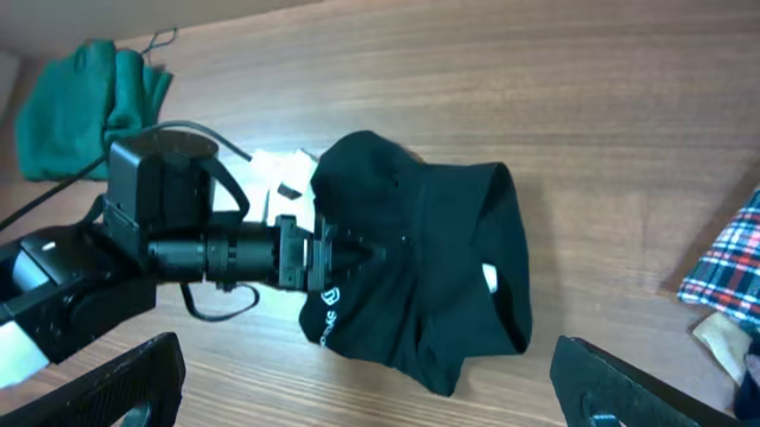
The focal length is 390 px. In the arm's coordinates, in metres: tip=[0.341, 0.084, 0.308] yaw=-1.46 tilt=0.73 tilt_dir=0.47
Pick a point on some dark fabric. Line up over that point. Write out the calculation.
Dark fabric: pixel (412, 318)
Spot straight below the gripper: (469, 322)
Offset right in the picture ≈ -0.057 m
Offset up in the picture ≈ 0.003 m
Picture right, in the arm's axes = (cos(yaw), sin(yaw)) = (cos(-1.46), sin(-1.46)) = (0.111, -0.994)
Picture up, in the arm's axes = (-sin(yaw), cos(yaw)) = (0.994, 0.111)
Move = offset right · picture right + offset up · picture up = -0.057 · (0.111, -0.994) + 0.003 · (0.994, 0.111) = (-0.003, 0.057) m
New position = tip + move = (0.341, 0.084) + (-0.003, 0.057) = (0.338, 0.141) m
Length of the move = √((-0.003)² + 0.057²) = 0.057 m
Lined up before moving (within 0.02 m)? 0.057 ≥ 0.02, so no
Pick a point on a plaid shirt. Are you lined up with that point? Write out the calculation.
Plaid shirt: pixel (721, 284)
Spot straight below the gripper: (469, 322)
Offset right in the picture ≈ 0.203 m
Offset up in the picture ≈ 0.033 m
Picture right, in the arm's axes = (cos(yaw), sin(yaw)) = (cos(-1.46), sin(-1.46)) = (0.111, -0.994)
Picture up, in the arm's axes = (-sin(yaw), cos(yaw)) = (0.994, 0.111)
Move = offset right · picture right + offset up · picture up = 0.203 · (0.111, -0.994) + 0.033 · (0.994, 0.111) = (0.055, -0.198) m
New position = tip + move = (0.341, 0.084) + (0.055, -0.198) = (0.396, -0.114) m
Length of the move = √(0.055² + (-0.198)²) = 0.205 m
Lined up (within 0.02 m)? 0.205 ≥ 0.02, so no
